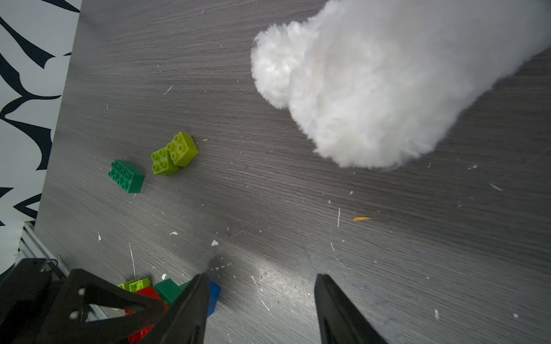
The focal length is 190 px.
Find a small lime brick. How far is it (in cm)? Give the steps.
Location: (163, 166)
Opposite edges: (156, 151), (168, 174)
Size in the image = √((168 − 156)² + (174 − 151)²) = 26 px
Physical size ≈ 3.5 cm
Distance from the camera = focal length × physical size ÷ size in the image = 190 × 3.5 ÷ 26 = 25.6 cm
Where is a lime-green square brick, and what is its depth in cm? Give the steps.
Location: (182, 149)
Opposite edges: (171, 159), (192, 139)
Size in the image = √((192 − 171)² + (159 − 139)²) = 29 px
Physical size ≈ 3.8 cm
Distance from the camera = focal length × physical size ÷ size in the image = 190 × 3.8 ÷ 29 = 24.9 cm
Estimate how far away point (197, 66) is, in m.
0.29
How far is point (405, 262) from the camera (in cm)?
15.8
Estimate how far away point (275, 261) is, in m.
0.21
